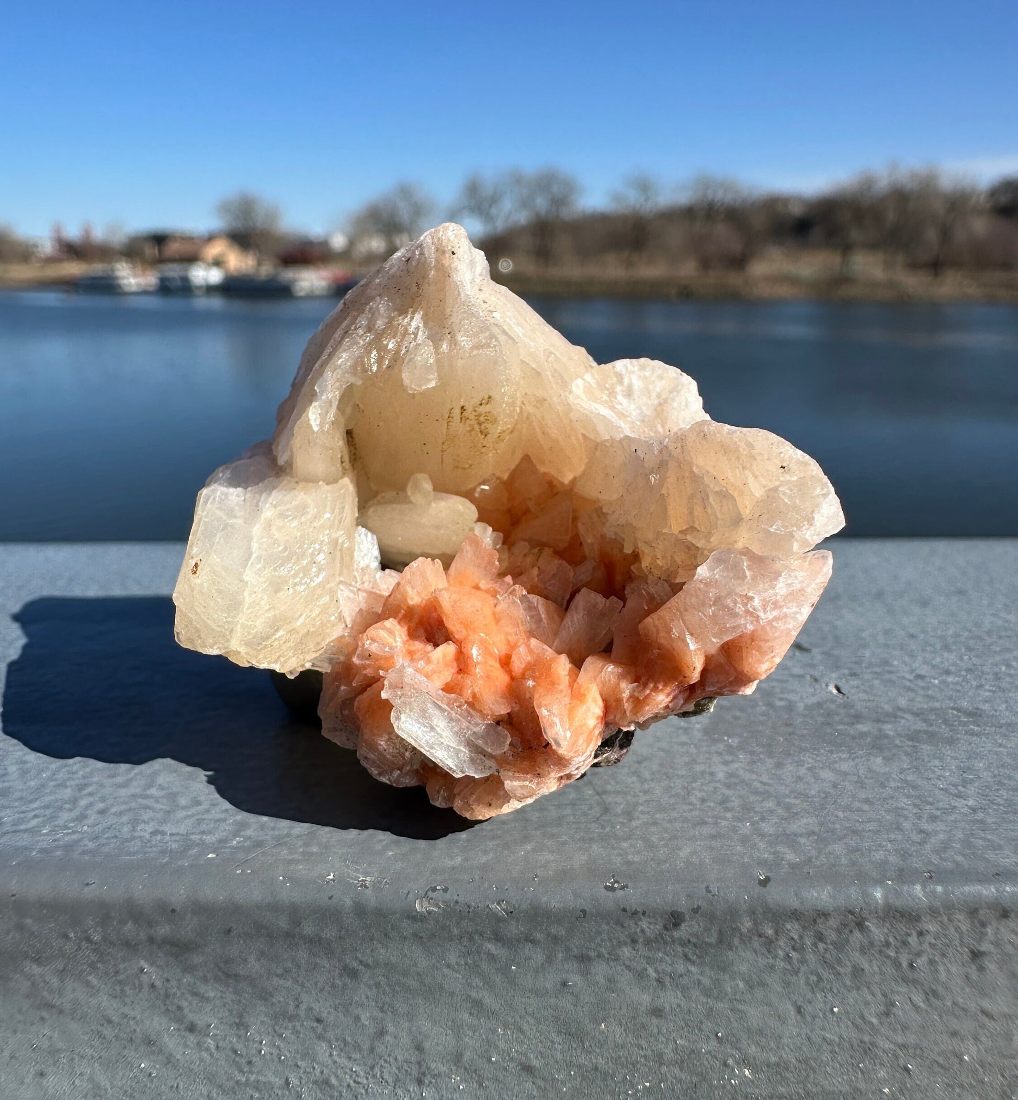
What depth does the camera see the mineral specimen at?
around 12.3 centimeters
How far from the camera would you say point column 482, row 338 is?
around 12.1 centimeters
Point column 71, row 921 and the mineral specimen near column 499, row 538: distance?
around 5.3 centimeters
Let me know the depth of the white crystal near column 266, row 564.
around 12.0 centimeters
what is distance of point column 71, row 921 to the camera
around 11.9 centimeters
